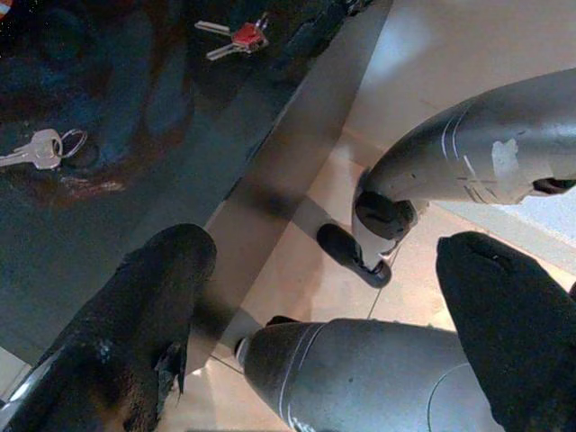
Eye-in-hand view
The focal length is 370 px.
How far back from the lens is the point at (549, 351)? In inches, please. 2.5 inches.
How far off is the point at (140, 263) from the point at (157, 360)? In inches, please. 0.8 inches.
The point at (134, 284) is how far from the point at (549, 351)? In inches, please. 3.0 inches.
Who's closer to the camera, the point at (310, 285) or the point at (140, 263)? The point at (140, 263).
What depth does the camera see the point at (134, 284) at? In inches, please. 2.8 inches.
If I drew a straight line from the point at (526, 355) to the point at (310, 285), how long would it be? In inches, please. 31.8 inches.
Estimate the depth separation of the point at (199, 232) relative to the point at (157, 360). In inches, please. 1.2 inches.
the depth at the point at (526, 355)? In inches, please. 2.7 inches.
